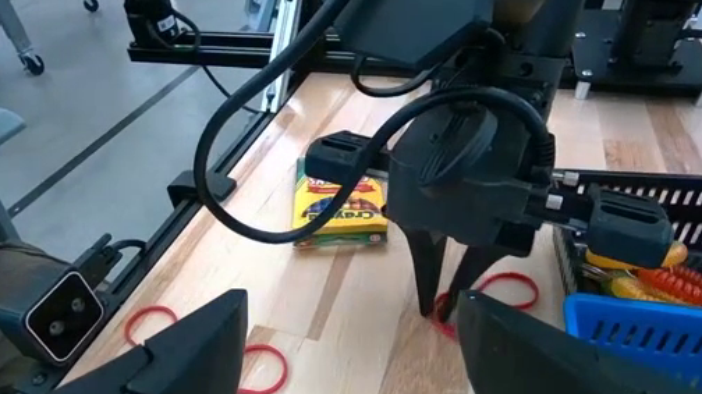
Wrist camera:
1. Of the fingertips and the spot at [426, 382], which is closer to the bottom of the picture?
the spot at [426, 382]
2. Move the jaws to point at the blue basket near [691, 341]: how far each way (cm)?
17.0 cm right, then 6.9 cm down
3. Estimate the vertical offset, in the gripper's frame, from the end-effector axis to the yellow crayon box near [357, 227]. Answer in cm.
6.3 cm down
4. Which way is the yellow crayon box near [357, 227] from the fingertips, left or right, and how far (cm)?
2.5 cm right
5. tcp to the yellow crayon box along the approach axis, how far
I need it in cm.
22.4 cm
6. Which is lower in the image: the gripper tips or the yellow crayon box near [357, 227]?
the gripper tips
